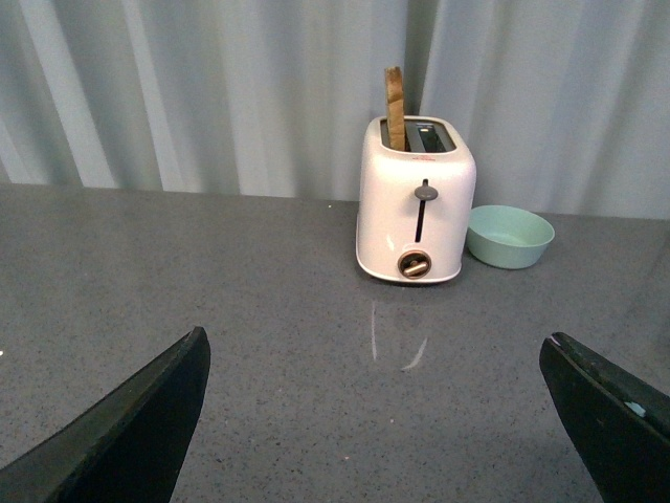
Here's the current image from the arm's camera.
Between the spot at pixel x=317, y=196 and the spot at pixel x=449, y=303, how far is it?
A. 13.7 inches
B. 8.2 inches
A. 13.7 inches
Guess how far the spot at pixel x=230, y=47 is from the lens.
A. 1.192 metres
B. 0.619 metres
B. 0.619 metres
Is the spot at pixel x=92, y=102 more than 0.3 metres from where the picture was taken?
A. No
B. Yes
B. Yes
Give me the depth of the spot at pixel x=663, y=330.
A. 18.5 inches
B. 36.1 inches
A. 18.5 inches
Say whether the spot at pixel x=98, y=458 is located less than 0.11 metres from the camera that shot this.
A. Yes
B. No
A. Yes
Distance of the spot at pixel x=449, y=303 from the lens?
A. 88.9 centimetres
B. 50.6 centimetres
B. 50.6 centimetres
